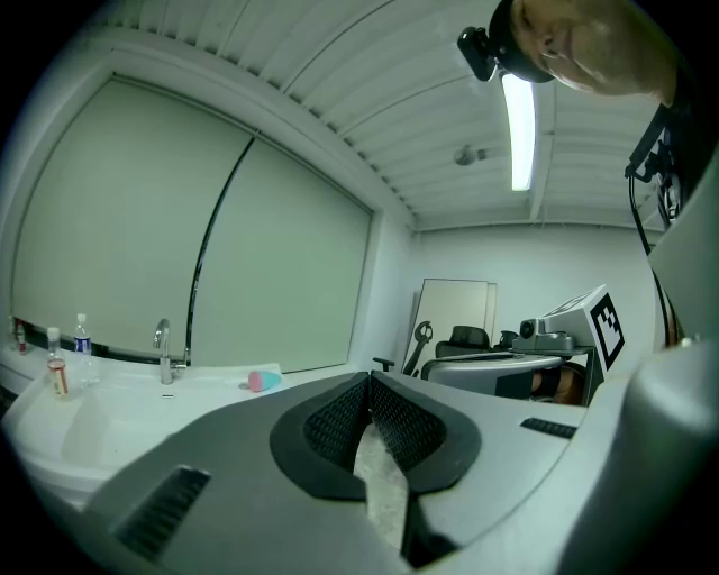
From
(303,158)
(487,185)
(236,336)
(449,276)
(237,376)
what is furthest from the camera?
(449,276)

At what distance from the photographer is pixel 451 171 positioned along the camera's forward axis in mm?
1749

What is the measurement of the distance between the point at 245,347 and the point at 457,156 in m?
2.571

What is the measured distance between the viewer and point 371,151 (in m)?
1.702

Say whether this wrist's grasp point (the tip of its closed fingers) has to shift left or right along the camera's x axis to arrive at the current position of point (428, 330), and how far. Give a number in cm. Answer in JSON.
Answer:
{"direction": "right", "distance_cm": 58.6}

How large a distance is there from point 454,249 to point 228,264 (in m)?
3.032

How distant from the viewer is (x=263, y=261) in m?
1.407

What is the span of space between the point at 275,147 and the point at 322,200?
0.770 metres

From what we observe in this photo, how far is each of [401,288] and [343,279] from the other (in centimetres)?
120.2

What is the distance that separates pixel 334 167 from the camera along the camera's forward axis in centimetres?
167.8

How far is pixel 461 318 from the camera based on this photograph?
2.070m

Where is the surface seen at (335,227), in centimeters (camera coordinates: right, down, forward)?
(-36.8, -74.6, 201.2)

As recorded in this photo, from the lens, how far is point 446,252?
8.875 feet

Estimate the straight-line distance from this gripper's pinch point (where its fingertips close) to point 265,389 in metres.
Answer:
0.771

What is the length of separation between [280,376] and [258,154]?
6.140 feet

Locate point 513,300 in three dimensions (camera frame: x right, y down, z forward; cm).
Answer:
(205.5, 17.7, 190.4)

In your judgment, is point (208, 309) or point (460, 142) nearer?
point (208, 309)

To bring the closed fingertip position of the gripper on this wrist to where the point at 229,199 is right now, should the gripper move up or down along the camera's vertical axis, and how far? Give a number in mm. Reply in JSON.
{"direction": "up", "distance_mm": 799}

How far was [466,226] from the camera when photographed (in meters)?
2.471

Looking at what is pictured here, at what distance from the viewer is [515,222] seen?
6.483ft

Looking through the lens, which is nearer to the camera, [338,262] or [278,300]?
[278,300]

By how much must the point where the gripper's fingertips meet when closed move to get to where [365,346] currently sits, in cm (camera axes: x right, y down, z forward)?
(-0.1, 77.4, 219.6)

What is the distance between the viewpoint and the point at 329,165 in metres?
1.648

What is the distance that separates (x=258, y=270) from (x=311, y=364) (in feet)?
4.035

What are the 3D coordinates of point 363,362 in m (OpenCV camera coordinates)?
(-0.025, 1.063, 2.296)

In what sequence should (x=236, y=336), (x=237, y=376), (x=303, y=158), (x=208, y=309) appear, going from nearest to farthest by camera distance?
(x=237, y=376)
(x=208, y=309)
(x=236, y=336)
(x=303, y=158)
